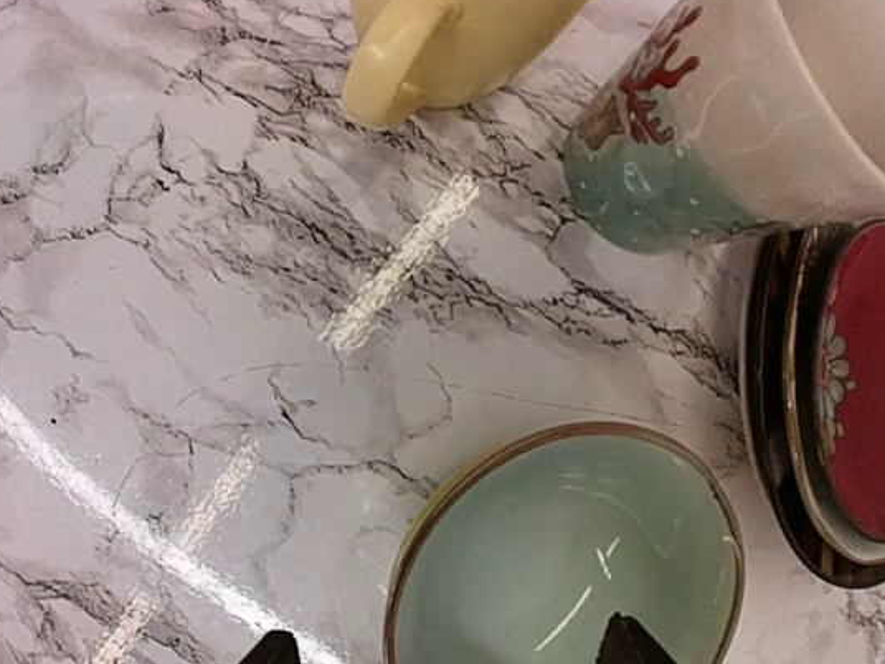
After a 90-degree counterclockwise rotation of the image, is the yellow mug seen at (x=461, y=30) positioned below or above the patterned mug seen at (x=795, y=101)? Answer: Below.
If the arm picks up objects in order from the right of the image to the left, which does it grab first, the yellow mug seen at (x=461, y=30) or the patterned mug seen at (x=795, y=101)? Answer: The patterned mug.
